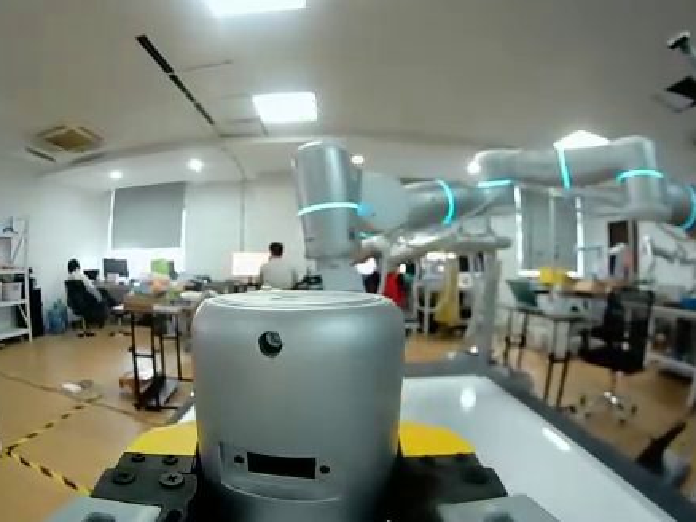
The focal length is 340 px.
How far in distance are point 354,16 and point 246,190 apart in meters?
3.353

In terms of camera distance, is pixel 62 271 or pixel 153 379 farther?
pixel 62 271

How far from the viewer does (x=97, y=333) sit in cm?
388.7

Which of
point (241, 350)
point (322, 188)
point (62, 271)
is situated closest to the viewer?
point (241, 350)

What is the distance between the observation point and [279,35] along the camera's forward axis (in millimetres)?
2005

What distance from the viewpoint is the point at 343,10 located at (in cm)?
176.0

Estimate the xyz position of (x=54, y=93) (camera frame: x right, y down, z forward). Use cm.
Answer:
(-252.0, -158.6, 186.3)

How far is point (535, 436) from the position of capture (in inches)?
15.94

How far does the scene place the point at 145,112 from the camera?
278.6cm

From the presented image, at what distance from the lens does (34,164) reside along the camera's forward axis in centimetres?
312.7

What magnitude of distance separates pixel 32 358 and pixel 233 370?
409.4 cm

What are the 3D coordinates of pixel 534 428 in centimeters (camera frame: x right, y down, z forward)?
(30.6, 25.7, 43.0)

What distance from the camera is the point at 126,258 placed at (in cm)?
450.4

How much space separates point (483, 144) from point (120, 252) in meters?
5.645

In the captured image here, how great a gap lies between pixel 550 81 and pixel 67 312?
22.180 feet

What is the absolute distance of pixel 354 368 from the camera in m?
0.066

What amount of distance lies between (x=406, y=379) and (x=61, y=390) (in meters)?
2.744

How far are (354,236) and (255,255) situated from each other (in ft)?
13.867

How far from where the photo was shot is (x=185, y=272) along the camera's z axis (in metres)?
4.571

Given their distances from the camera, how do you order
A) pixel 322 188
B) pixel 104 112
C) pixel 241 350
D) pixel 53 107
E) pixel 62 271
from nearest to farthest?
pixel 241 350 < pixel 322 188 < pixel 53 107 < pixel 104 112 < pixel 62 271

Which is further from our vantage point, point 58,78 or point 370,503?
point 58,78

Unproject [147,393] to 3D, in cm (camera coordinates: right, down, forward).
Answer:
(-140.4, 94.3, 195.1)
